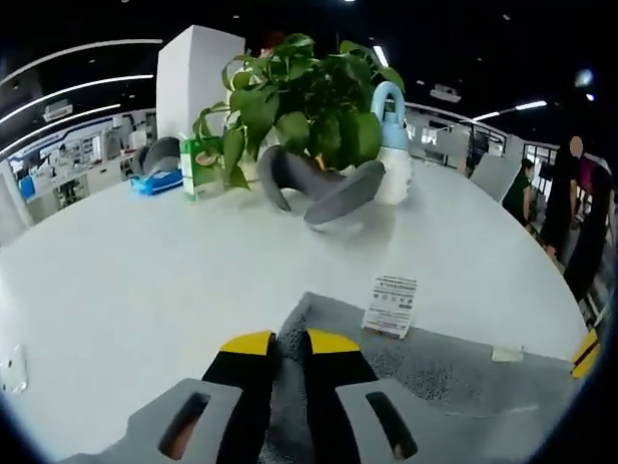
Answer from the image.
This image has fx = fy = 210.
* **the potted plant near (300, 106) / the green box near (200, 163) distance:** 18 cm
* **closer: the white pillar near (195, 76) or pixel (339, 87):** pixel (339, 87)
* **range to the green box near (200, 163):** 30 cm
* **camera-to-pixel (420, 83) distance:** 401 cm
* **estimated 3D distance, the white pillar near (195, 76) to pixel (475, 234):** 322 cm
